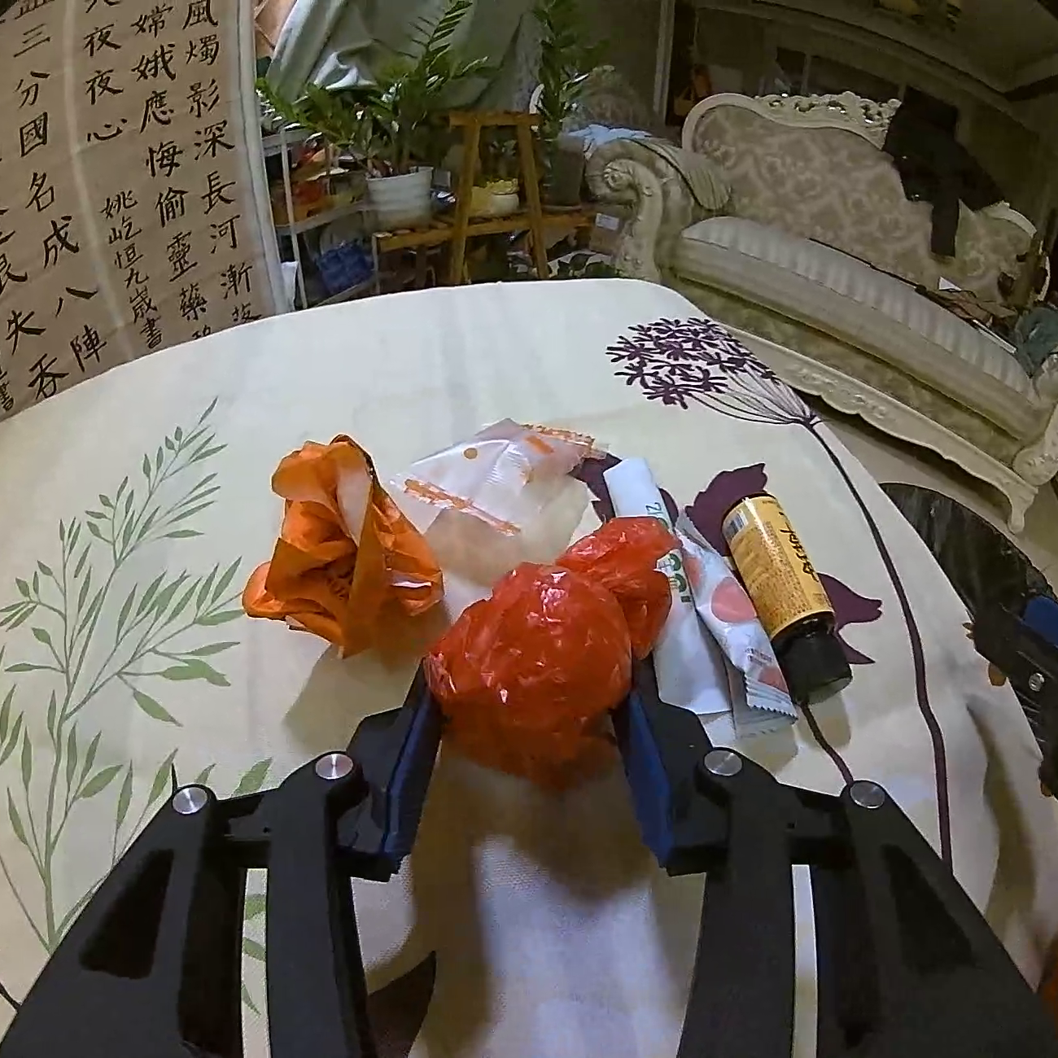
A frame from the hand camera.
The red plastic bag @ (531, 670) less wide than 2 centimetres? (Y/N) N
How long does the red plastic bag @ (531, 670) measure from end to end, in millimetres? 61 millimetres
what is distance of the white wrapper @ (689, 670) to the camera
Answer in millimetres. 134 millimetres
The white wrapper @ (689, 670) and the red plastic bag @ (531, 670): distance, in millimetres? 61 millimetres
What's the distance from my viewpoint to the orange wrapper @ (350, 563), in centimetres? 11 centimetres
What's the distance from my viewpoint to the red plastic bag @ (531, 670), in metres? 0.10 metres
